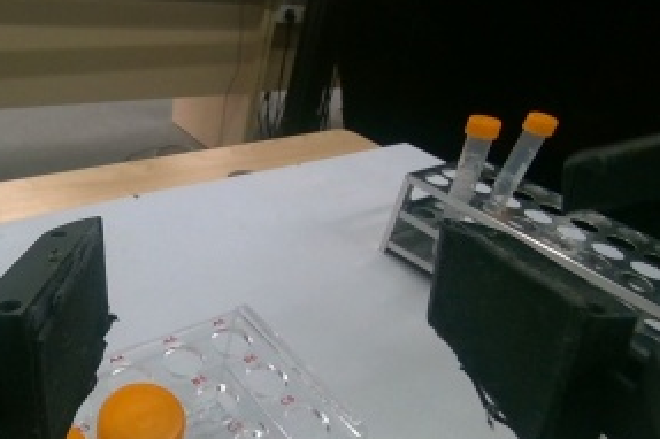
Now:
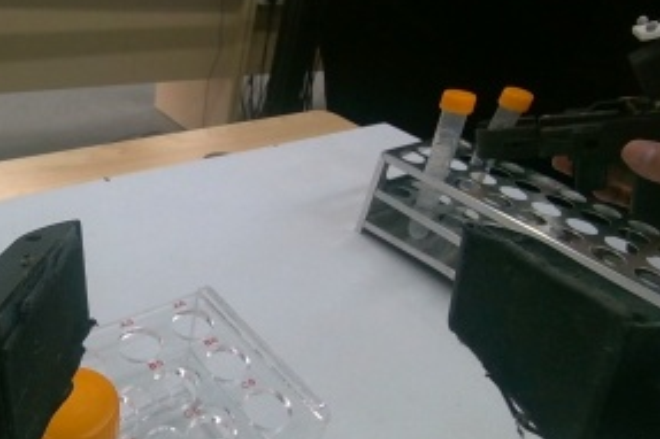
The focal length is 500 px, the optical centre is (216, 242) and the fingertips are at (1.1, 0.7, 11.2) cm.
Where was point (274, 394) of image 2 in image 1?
[312, 410]
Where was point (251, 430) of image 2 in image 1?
out of view
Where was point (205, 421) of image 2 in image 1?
[247, 435]
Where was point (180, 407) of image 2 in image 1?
[222, 422]
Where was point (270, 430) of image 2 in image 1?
out of view
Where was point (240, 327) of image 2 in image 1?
[277, 345]
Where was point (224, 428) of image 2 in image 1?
out of view
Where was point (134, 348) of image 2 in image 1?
[177, 363]
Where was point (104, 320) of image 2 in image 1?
[149, 336]
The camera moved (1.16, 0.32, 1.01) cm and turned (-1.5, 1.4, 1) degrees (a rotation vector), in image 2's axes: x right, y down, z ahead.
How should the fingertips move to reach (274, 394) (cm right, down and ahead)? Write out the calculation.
Same point in image 1: (312, 410)
Lens distortion: small
Corrected for the turn = (312, 410) rotated by (1.5, -1.4, -1) degrees = (301, 393)
Parallax in x = 301 - 274 = 27 px
Pixels from centre = 301 - 216 = 85 px
Depth = (focal length · move right - pixels from centre · move ahead) / parallax = (500 · 1.16 - 85 · 1.01) / 27 = (580 - 85.85) / 27 = 494.15 / 27 = 18.3 cm
Right of the camera = (x - centre x) · depth / focal length = (274 - 216) · 18.3 / 500 = 2.1 cm
Down from the camera = (y - centre y) · depth / focal length = (394 - 242) · 18.3 / 500 = 5.6 cm
From the fingertips = (right, down, depth) - fingertips = (2.1, 5.6, 18.3) - (1.1, 0.7, 11.2) = (1.0, 4.9, 7.1) cm
Between the fingers? no
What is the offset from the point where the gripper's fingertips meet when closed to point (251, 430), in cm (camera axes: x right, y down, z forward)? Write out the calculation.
Same point in image 1: out of view, so can't triangulate
Depth by eye ≈ 16.7 cm
Right of the camera = (x - centre x) · depth / focal length = (251 - 216) · 16.7 / 500 = 1.2 cm
Down from the camera = (y - centre y) · depth / focal length = (430 - 242) · 16.7 / 500 = 6.3 cm
From the fingertips = (right, down, depth) - fingertips = (1.2, 6.3, 16.7) - (1.1, 0.7, 11.2) = (0.1, 5.6, 5.5) cm
Between the fingers? no
